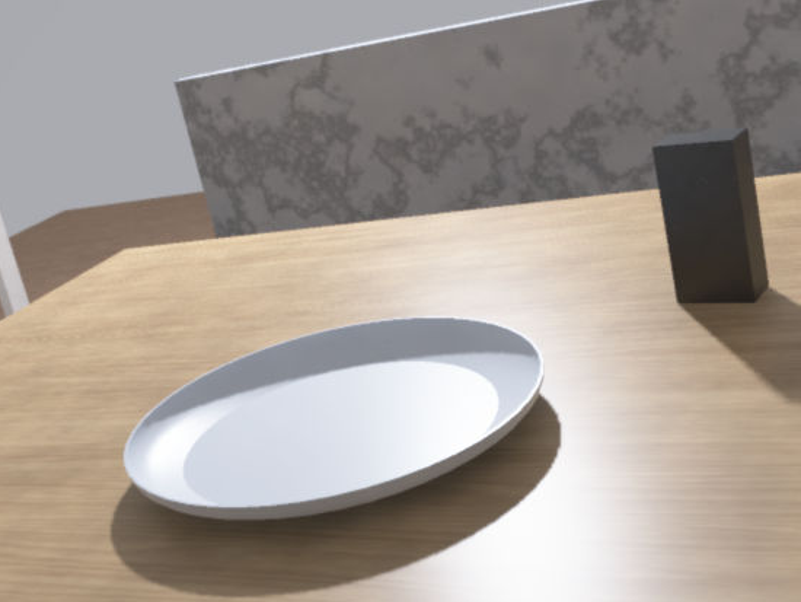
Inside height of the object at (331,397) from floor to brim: 2 cm
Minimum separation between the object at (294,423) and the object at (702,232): 13 cm
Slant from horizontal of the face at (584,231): 0 degrees
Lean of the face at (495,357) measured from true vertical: 66 degrees
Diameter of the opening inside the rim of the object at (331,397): 26 cm
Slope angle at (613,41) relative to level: 90 degrees
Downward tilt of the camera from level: 18 degrees
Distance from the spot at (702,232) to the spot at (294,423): 30 cm
